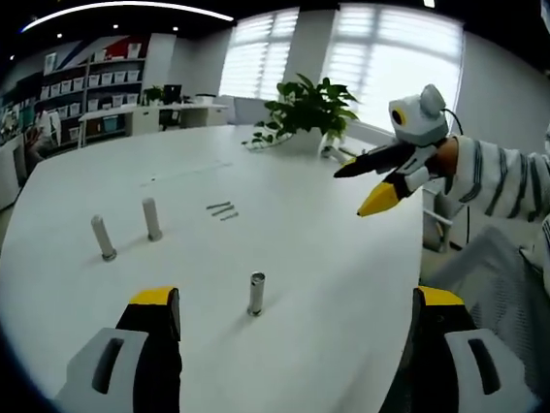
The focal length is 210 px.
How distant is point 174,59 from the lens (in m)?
3.75

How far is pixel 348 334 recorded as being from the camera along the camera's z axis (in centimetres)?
19.4

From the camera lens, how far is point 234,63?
3321 mm

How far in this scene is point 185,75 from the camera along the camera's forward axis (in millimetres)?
4260

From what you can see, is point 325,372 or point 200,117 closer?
point 325,372

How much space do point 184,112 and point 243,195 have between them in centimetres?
361.1

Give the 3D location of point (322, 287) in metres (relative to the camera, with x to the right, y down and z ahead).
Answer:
(0.063, 0.110, 0.259)

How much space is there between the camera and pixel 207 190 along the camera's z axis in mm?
445

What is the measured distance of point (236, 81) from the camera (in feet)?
11.20

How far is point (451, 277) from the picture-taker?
0.707 feet

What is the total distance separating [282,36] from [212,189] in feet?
11.17

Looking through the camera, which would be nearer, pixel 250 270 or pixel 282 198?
pixel 250 270

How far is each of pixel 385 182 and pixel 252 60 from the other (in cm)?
387.6

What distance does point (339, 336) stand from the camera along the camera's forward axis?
7.55 inches

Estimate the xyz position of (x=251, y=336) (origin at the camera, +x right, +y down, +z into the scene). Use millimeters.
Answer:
(-27, 137, 184)

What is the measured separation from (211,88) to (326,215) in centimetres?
462.2

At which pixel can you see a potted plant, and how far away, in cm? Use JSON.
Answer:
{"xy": [307, 110], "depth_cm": 78.7}

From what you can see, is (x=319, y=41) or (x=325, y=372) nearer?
(x=325, y=372)
